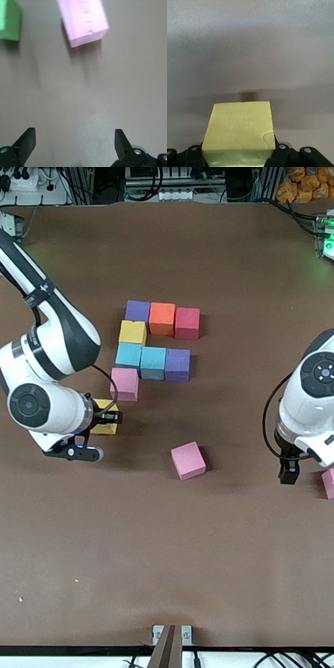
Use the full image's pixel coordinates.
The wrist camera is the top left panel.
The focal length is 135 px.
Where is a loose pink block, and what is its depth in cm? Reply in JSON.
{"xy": [82, 21], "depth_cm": 19.5}
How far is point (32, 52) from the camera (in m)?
0.251
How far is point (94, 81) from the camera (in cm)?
26.4
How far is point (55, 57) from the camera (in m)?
0.255
